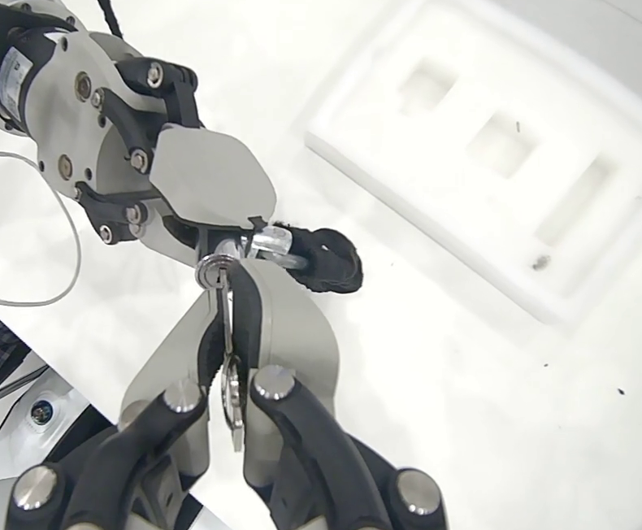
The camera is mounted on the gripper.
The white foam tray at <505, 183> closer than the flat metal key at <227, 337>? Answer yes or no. no
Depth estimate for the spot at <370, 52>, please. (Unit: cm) 41.1 centimeters
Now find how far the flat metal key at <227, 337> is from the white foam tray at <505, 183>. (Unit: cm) 36.9 centimeters
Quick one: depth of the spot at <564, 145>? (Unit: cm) 40.7 centimeters
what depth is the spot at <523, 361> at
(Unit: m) 0.419 meters
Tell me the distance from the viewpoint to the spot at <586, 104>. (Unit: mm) 407 millimeters
